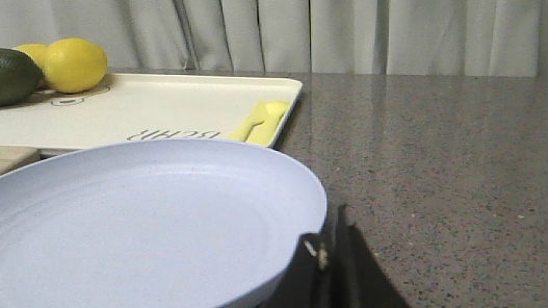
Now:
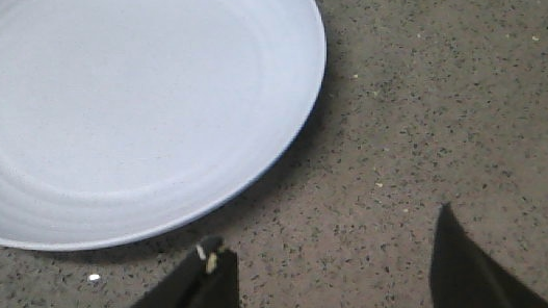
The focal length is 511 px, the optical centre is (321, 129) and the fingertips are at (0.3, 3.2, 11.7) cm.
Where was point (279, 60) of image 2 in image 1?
[284, 228]
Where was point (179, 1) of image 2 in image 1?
[198, 195]
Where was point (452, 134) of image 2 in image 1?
[457, 283]
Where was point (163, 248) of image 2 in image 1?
out of view
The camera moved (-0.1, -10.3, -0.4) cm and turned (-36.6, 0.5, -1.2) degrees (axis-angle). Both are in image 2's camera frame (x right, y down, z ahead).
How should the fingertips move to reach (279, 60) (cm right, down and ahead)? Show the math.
Same point in image 1: (284, 228)
Lens distortion: small
With the camera's turn undone = (284, 228) rotated by (36.6, -0.5, 1.2) degrees = (277, -117)
Parallax in y = -117 - 60 = -177 px
Pixels from centre = -117 - 129 = -246 px
Depth = (focal length * move down - pixels from centre * move ahead) / parallax = (511 * (-10.3) - (-246) * (-0.4)) / (-177) = (-5263.3 - 98.4) / (-177) = -5361.7 / (-177) = 30.3 cm
Right of the camera = (x - centre x) * depth / focal length = (279 - 321) * 30.3 / 511 = -2.5 cm
Down from the camera = (y - centre y) * depth / focal length = (60 - 129) * 30.3 / 511 = -4.1 cm
From the fingertips = (right, down, depth) - fingertips = (-2.5, -4.1, 30.3) - (0.3, 3.2, 11.7) = (-2.8, -7.3, 18.6) cm
Between the fingers? no
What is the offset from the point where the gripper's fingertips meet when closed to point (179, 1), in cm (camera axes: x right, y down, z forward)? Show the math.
Same point in image 1: (198, 195)
Lens distortion: small
With the camera's turn undone = (198, 195) rotated by (36.6, -0.5, 1.2) degrees = (178, -161)
Parallax in y = -161 - 1 = -162 px
Pixels from centre = -161 - 129 = -290 px
Depth = (focal length * move down - pixels from centre * move ahead) / parallax = (511 * (-10.3) - (-290) * (-0.4)) / (-162) = (-5263.3 - 116) / (-162) = -5379.3 / (-162) = 33.2 cm
Right of the camera = (x - centre x) * depth / focal length = (179 - 321) * 33.2 / 511 = -9.2 cm
Down from the camera = (y - centre y) * depth / focal length = (1 - 129) * 33.2 / 511 = -8.3 cm
From the fingertips = (right, down, depth) - fingertips = (-9.2, -8.3, 33.2) - (0.3, 3.2, 11.7) = (-9.5, -11.5, 21.5) cm
Between the fingers? no
